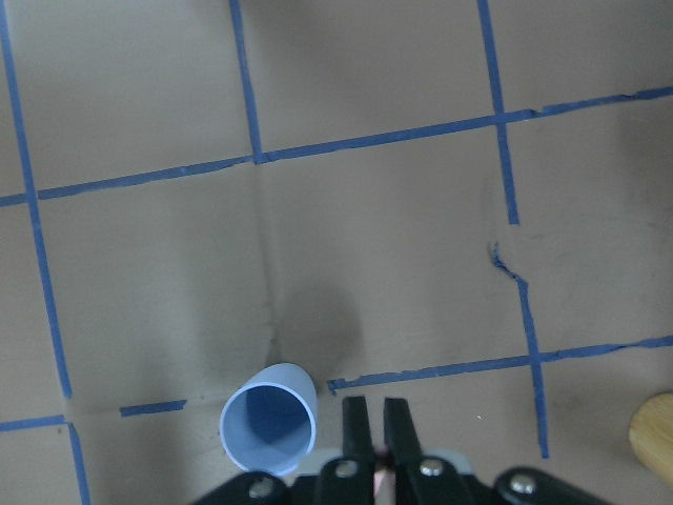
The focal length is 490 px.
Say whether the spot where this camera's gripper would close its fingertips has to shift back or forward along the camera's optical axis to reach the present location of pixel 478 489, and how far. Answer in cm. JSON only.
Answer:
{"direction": "back", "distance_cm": 4.7}

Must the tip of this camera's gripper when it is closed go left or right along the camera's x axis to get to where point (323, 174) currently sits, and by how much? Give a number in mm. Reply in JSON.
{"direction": "left", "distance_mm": 30}

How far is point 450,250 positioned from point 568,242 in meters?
0.114

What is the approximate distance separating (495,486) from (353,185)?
0.399 metres

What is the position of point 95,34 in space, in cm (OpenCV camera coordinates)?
(-25.5, -22.2, 49.9)

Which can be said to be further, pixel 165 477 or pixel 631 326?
pixel 165 477

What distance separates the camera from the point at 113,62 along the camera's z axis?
0.499 m

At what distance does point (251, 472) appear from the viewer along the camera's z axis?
4.26 inches

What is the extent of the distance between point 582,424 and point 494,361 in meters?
0.107

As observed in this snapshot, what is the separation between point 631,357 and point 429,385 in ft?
0.655

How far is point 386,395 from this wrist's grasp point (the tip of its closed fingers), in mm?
349

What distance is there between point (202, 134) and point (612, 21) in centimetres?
41.6

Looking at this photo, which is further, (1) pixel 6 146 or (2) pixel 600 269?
(1) pixel 6 146

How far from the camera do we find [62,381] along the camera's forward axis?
0.519 metres

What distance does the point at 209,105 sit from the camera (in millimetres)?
494

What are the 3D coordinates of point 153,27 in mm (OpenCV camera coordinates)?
(-193, -226, 494)

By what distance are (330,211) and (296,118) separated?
100 mm

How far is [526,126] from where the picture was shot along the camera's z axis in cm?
47.4

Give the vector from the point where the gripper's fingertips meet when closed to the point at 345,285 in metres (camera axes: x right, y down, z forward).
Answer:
(-0.008, -0.023, 0.334)

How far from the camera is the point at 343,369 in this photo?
0.498 m

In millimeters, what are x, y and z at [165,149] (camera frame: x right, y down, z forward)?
(-182, -102, 499)

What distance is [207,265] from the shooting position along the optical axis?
50.2 centimetres

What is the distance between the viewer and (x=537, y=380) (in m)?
0.485

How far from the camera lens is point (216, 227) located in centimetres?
49.9
